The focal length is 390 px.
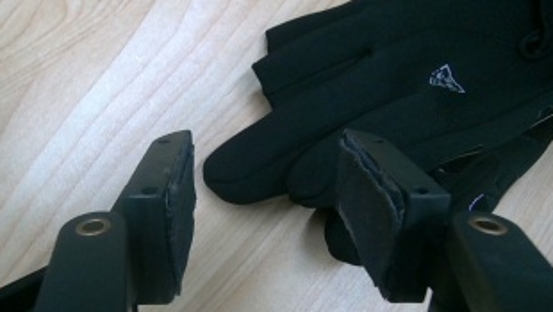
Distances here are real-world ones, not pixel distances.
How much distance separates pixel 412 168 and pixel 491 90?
0.116 metres

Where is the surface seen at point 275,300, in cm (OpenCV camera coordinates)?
(-0.1, 5.4, 14.3)

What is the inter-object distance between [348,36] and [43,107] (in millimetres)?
136

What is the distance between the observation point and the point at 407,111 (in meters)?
0.165

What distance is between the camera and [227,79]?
6.84 inches

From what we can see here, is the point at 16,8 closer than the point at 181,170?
No

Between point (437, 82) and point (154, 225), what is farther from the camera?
point (437, 82)

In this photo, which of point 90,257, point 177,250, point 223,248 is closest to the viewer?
point 90,257

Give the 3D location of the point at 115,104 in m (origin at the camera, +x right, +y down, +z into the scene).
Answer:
(-0.069, -0.022, 0.159)

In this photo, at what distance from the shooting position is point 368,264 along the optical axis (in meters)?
0.092

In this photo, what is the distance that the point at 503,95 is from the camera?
7.14 inches

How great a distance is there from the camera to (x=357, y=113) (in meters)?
0.167

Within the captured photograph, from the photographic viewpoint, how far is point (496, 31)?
0.623ft

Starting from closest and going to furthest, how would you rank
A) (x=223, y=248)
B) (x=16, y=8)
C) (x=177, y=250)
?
1. (x=177, y=250)
2. (x=223, y=248)
3. (x=16, y=8)

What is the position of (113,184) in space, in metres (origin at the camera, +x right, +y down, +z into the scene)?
(-0.065, 0.011, 0.147)

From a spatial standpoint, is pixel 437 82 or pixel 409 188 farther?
pixel 437 82

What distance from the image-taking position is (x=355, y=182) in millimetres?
100

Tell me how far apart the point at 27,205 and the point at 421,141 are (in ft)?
0.511

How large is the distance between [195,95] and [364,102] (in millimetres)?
73

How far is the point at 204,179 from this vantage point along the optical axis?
15.2 centimetres

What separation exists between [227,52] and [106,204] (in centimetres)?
8.7

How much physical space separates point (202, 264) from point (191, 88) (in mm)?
76

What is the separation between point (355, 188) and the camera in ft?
0.327
